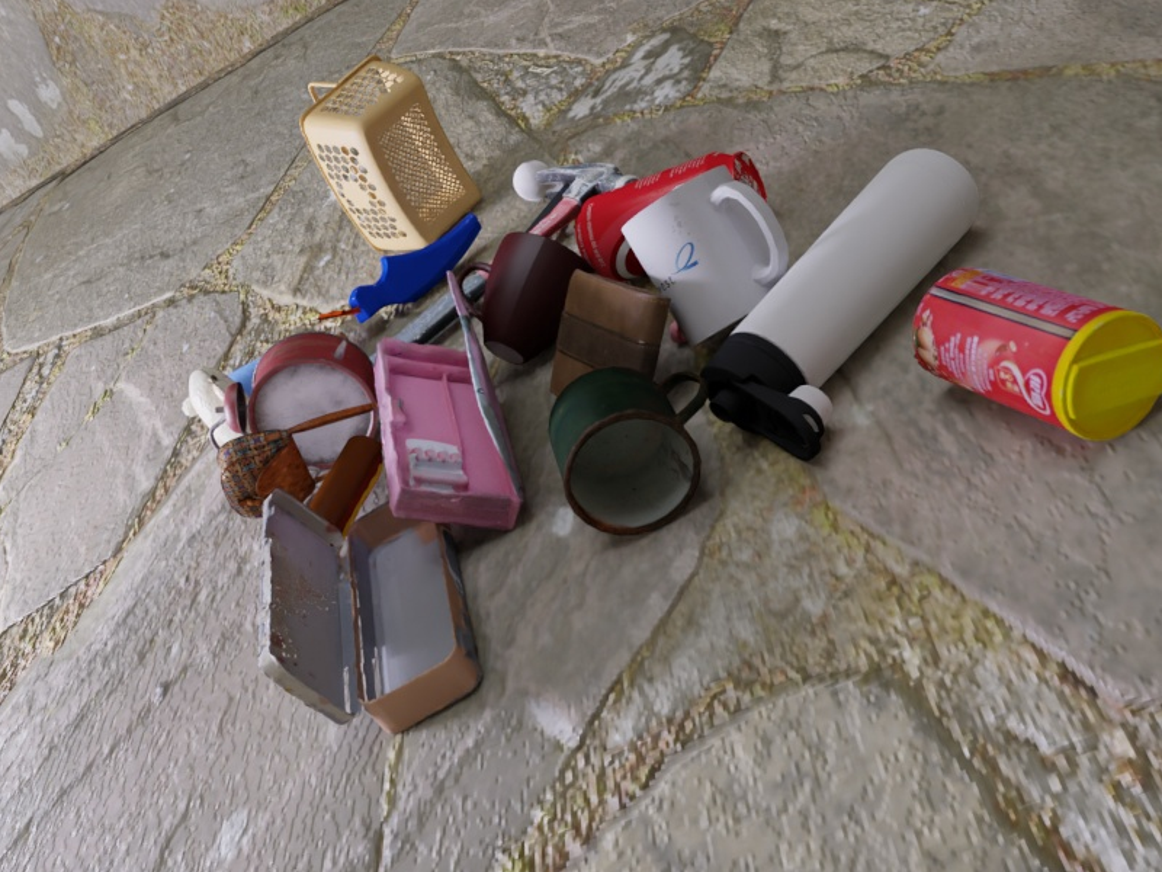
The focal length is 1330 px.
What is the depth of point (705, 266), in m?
0.869
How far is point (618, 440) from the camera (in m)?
0.802
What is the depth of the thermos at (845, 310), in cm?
84.7
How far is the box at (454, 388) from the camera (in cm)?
98.7
